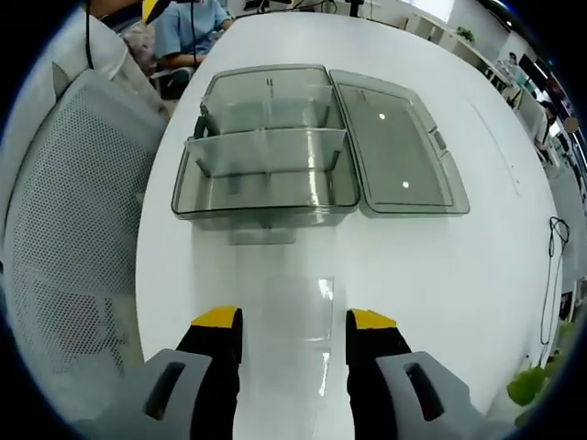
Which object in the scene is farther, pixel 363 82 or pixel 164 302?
pixel 363 82

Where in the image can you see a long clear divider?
(266, 140)

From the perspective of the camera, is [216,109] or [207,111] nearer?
[207,111]

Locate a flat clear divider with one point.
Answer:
(306, 306)

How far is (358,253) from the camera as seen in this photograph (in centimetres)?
14.3

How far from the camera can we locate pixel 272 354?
0.400 ft

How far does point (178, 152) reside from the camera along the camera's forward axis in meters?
0.172

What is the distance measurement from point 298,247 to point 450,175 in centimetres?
15.8

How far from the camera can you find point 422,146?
14.9cm

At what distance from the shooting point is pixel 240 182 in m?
0.158

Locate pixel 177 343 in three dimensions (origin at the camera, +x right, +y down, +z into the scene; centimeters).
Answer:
(-10.0, 10.2, 12.1)

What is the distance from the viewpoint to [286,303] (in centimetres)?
13.3

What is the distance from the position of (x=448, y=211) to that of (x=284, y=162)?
14.2cm

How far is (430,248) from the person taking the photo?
143 mm

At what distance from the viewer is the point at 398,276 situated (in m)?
0.138

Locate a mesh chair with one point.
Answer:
(73, 230)

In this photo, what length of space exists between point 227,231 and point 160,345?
0.416ft

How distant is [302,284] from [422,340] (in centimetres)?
12.3

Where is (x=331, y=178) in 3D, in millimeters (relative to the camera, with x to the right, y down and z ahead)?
(31, -38, 154)
